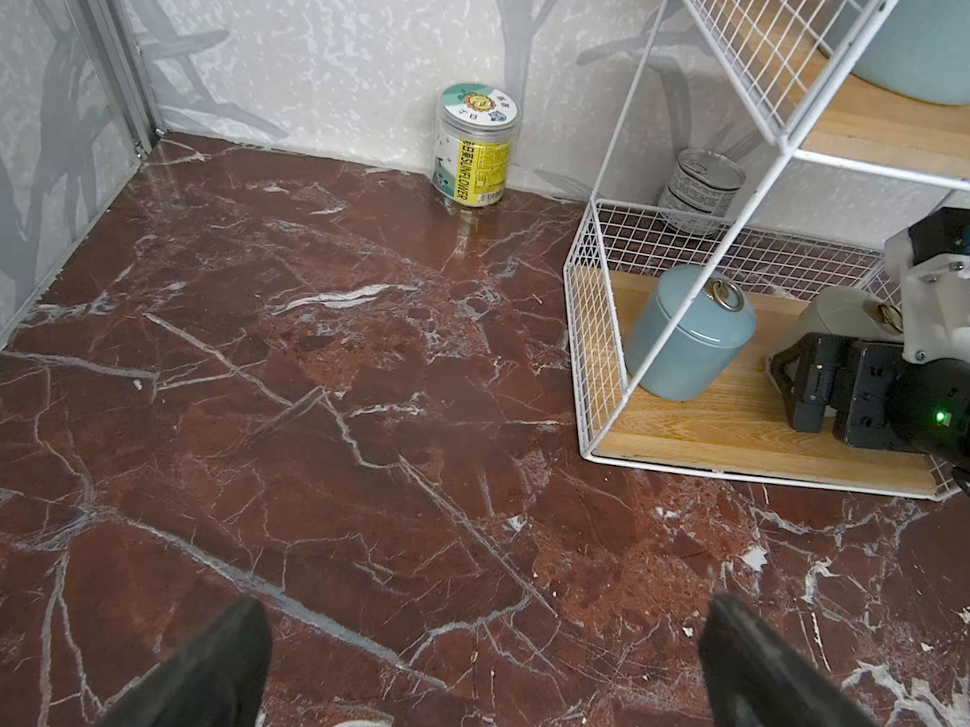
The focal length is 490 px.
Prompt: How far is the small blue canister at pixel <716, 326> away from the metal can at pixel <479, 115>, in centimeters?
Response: 28.5 cm

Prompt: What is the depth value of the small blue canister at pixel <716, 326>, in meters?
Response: 0.340 m

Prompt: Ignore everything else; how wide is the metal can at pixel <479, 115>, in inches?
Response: 3.0 in

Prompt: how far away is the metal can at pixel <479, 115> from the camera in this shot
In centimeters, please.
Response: 46.8 cm

